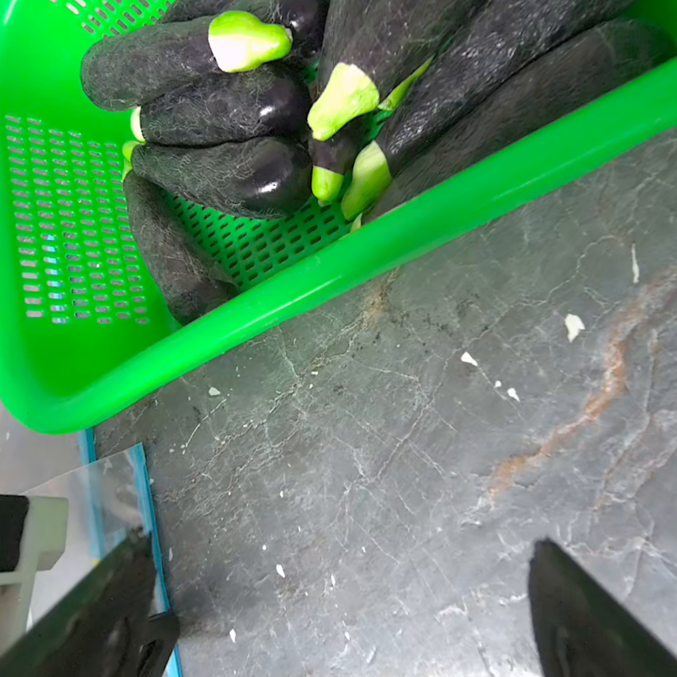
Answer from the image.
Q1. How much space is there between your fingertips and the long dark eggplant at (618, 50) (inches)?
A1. 7.2

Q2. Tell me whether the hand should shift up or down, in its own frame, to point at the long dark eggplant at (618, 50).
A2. up

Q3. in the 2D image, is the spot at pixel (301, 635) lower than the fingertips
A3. yes

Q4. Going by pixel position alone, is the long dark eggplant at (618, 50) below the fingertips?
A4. no

